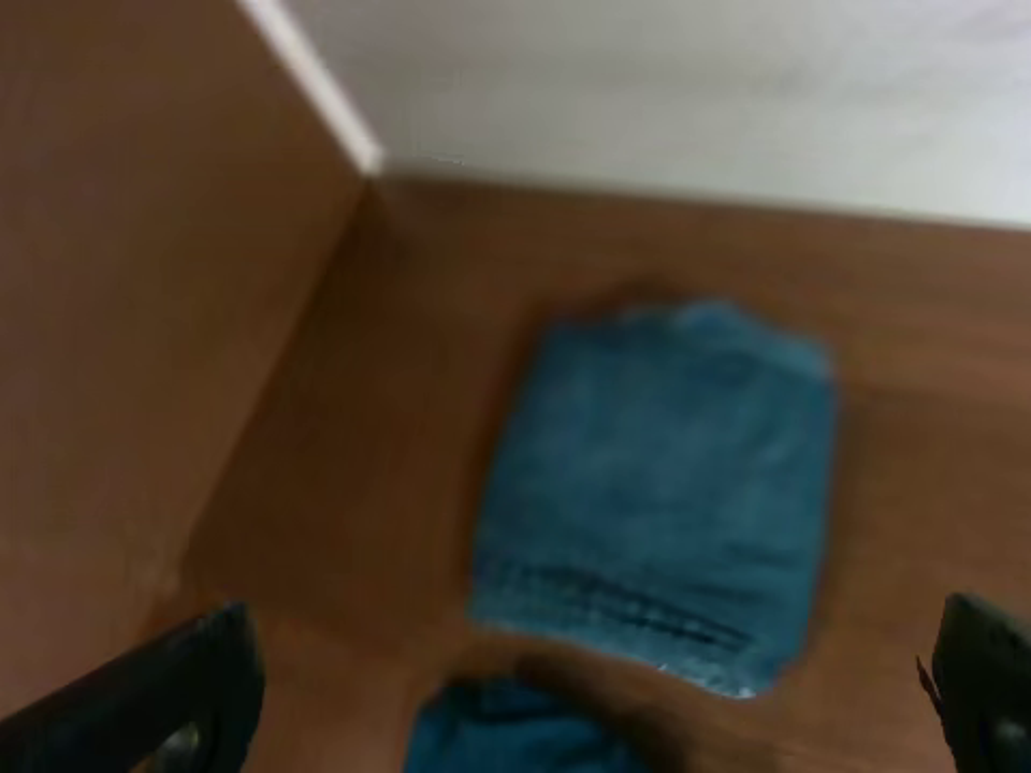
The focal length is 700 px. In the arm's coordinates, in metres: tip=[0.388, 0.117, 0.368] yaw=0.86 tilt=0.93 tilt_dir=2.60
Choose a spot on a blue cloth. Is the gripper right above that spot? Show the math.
Blue cloth: at (651, 546)
Where the gripper would land: (729, 712)
Gap right in the picture ~ -0.039 m
Gap up in the picture ~ 0.093 m
Picture right, in the arm's axes = (cos(yaw), sin(yaw)) = (cos(0.86), sin(0.86)) = (0.652, 0.758)
Picture up, in the arm's axes = (-sin(yaw), cos(yaw)) = (-0.758, 0.652)
Move = gap right * picture right + gap up * picture up = -0.039 * (0.652, 0.758) + 0.093 * (-0.758, 0.652) = (-0.096, 0.031) m
Goal = tip + move = (0.388, 0.117) + (-0.096, 0.031) = (0.292, 0.148) m
Length of the move = sqrt((-0.096)**2 + 0.031**2) = 0.101 m
Lined up (within 0.02 m)? 0.101 >= 0.02, so no
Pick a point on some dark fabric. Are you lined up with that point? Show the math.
Dark fabric: at (495, 726)
Where the gripper would land: (729, 712)
Gap right in the picture ~ -0.138 m
Gap up in the picture ~ -0.010 m
Picture right, in the arm's axes = (cos(yaw), sin(yaw)) = (cos(0.86), sin(0.86)) = (0.652, 0.758)
Picture up, in the arm's axes = (-sin(yaw), cos(yaw)) = (-0.758, 0.652)
Move = gap right * picture right + gap up * picture up = -0.138 * (0.652, 0.758) + (-0.010) * (-0.758, 0.652) = (-0.082, -0.111) m
Goal = tip + move = (0.388, 0.117) + (-0.082, -0.111) = (0.306, 0.006) m
Length of the move = sqrt((-0.082)**2 + (-0.111)**2) = 0.138 m
Lined up (within 0.02 m)? 0.138 >= 0.02, so no
